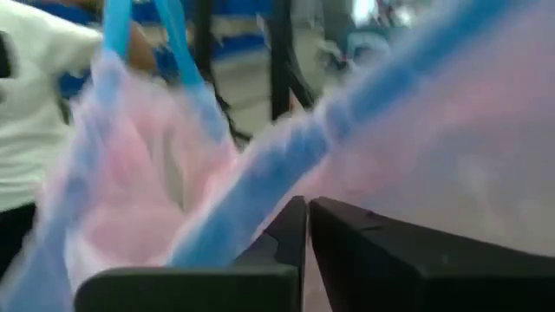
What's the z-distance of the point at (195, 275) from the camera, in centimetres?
3.6 centimetres.

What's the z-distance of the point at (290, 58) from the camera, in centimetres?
51.0 centimetres.

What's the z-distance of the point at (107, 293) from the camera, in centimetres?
3.7 centimetres.

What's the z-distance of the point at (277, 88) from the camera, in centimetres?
53.3 centimetres.

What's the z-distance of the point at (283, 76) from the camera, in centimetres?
52.0 centimetres.

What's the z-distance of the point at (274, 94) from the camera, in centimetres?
53.9 centimetres.

